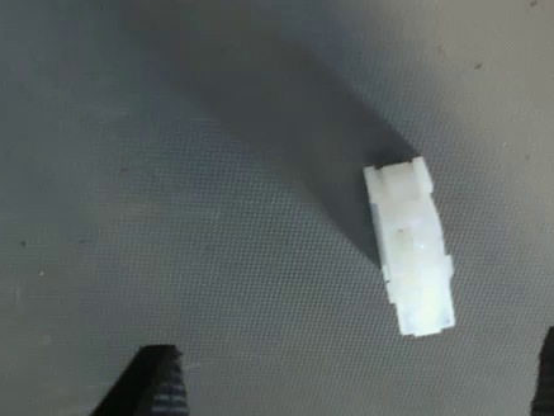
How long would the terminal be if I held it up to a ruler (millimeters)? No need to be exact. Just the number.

31

